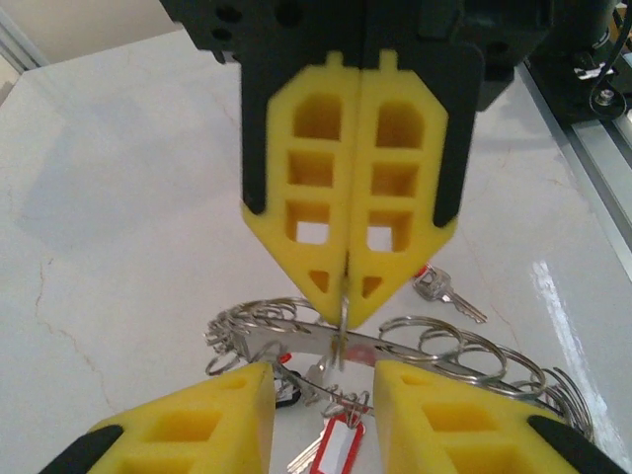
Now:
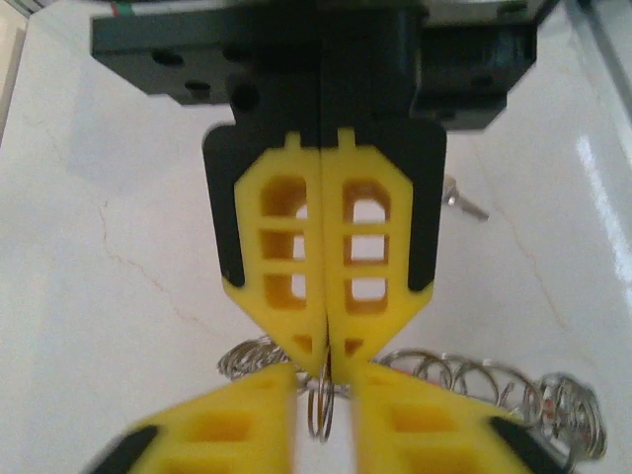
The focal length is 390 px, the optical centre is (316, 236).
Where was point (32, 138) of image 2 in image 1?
out of view
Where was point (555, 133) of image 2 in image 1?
[546, 238]
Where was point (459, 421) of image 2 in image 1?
on the gripper
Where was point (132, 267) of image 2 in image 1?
[63, 337]
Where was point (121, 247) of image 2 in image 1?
[56, 312]
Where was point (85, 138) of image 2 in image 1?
[46, 190]
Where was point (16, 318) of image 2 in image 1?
out of view
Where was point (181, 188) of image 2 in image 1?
[141, 253]
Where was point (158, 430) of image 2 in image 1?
on the gripper
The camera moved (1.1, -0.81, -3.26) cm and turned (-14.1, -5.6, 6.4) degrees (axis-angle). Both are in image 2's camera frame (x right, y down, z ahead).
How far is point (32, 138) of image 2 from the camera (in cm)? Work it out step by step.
Same point in image 1: out of view, so can't triangulate
Depth ≈ 53.5 cm
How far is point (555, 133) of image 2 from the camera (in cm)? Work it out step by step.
Same point in image 1: (546, 238)
Lens distortion: small
With the camera's turn undone = (546, 238) rotated by (14.1, 5.6, -6.4) degrees = (604, 106)
Disparity in x = 604 − 555 = 49 px
Pixels from centre = 604 − 316 = 288 px
Depth = (focal length × move right − pixels from centre × move ahead) ÷ disparity = (390 × 1.1 − 288 × (-3.26)) ÷ 49 = (429 − (-938.88)) ÷ 49 = 1367.88 ÷ 49 = 27.9 cm
